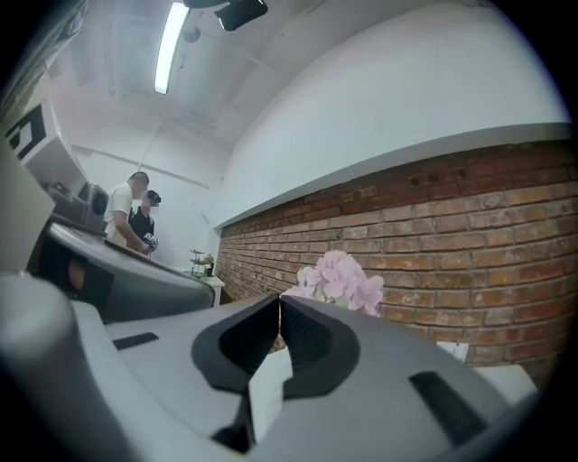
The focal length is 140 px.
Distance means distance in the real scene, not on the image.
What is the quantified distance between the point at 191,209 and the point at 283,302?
242.4 centimetres

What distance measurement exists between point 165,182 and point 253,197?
1.819m

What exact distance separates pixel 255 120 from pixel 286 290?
2.364 meters

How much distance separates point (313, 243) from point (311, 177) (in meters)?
0.326

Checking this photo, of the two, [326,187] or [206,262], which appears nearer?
[326,187]

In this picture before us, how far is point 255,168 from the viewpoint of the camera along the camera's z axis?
46.40 inches

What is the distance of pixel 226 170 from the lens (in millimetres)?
2328

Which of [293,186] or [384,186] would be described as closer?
[384,186]

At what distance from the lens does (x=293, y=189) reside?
704mm

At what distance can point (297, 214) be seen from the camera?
2.740 feet

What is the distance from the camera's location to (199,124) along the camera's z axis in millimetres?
1833

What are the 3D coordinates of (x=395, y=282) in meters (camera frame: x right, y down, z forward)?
(0.382, 0.178, 0.375)

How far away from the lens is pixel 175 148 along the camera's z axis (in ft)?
5.835

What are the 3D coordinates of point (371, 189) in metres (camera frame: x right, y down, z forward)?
(0.375, -0.175, 0.510)

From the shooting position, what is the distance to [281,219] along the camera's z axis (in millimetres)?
950

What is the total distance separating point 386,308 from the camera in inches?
14.55

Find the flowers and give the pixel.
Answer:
(339, 278)

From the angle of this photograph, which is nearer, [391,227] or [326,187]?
[391,227]
